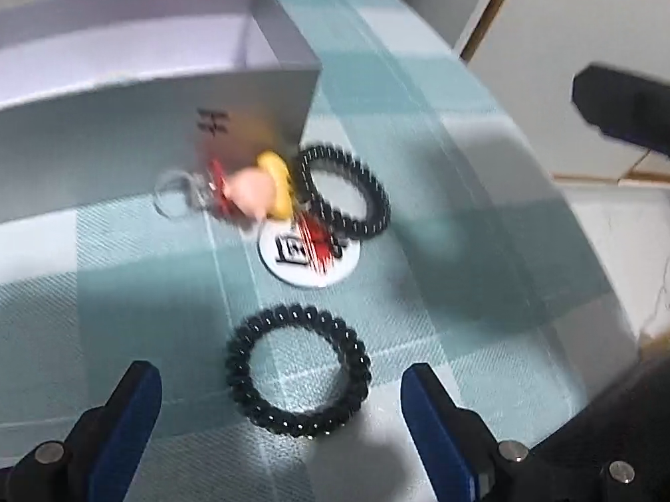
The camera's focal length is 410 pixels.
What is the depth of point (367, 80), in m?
0.24
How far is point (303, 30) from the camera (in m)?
0.27
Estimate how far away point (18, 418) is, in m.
0.12
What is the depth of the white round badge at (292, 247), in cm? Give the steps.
Actual span ≈ 4.1 cm
Endpoints: (259, 230), (348, 276)
Span in the image = √((348 - 259)² + (276 - 230)²) = 100 px
Depth = focal length × actual span / span in the image = 410 × 4.1 / 100 = 16.8 cm
